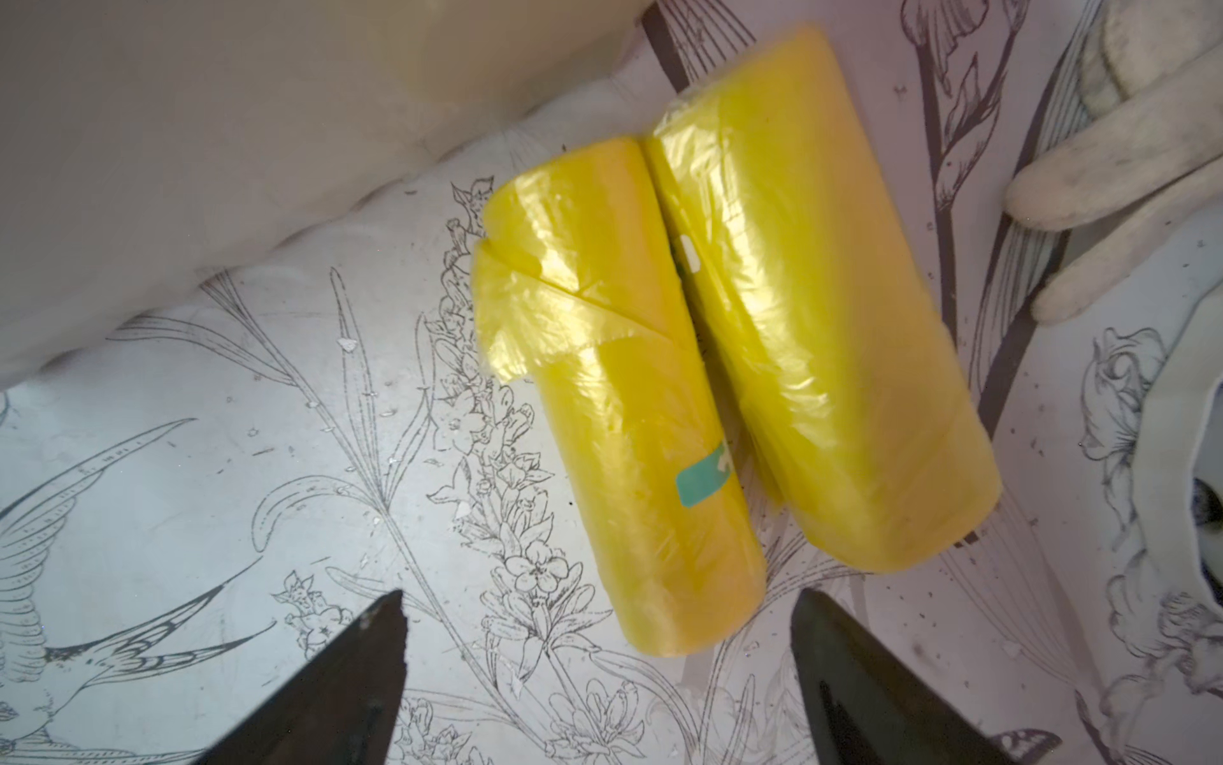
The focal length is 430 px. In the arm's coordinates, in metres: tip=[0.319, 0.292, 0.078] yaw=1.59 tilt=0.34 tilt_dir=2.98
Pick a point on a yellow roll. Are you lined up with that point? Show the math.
Yellow roll: at (583, 322)
Spot straight below the gripper: (597, 554)
Offset right in the picture ≈ -0.004 m
Offset up in the picture ≈ 0.061 m
Picture right, in the arm's axes = (cos(yaw), sin(yaw)) = (cos(1.59), sin(1.59)) = (-0.019, 1.000)
Picture up, in the arm's axes = (-sin(yaw), cos(yaw)) = (-1.000, -0.019)
Move = offset right × picture right + offset up × picture up = -0.004 × (-0.019, 1.000) + 0.061 × (-1.000, -0.019) = (-0.061, -0.005) m
New position = tip + move = (0.319, 0.292) + (-0.061, -0.005) = (0.258, 0.287) m
Length of the move = √((-0.061)² + (-0.005)²) = 0.061 m
Lined up (within 0.02 m)? 0.061 ≥ 0.02, so no
